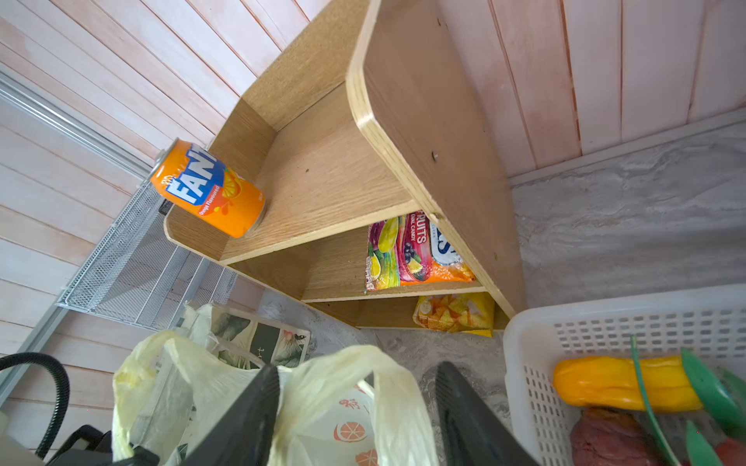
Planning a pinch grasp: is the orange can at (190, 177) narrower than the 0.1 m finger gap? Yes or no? yes
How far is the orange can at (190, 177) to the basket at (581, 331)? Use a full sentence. The real-world distance between the orange can at (190, 177) and the basket at (581, 331) is approximately 43.7 cm.
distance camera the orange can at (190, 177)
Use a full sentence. The orange can at (190, 177) is at a depth of 26.8 cm.
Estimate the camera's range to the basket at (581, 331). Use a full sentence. Seen from the camera, the basket at (581, 331) lies at a depth of 27.6 cm.
